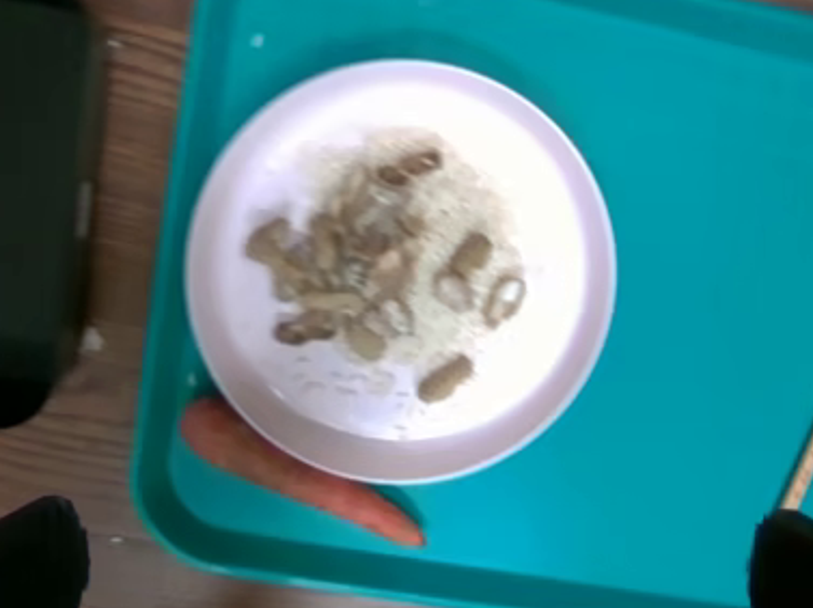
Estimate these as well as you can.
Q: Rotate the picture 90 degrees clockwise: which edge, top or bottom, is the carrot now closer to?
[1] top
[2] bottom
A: [1]
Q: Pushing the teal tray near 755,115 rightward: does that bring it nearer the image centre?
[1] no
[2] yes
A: [1]
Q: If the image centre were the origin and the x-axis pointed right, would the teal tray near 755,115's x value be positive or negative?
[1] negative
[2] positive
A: [2]
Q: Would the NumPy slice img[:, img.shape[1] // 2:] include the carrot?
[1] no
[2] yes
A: [1]
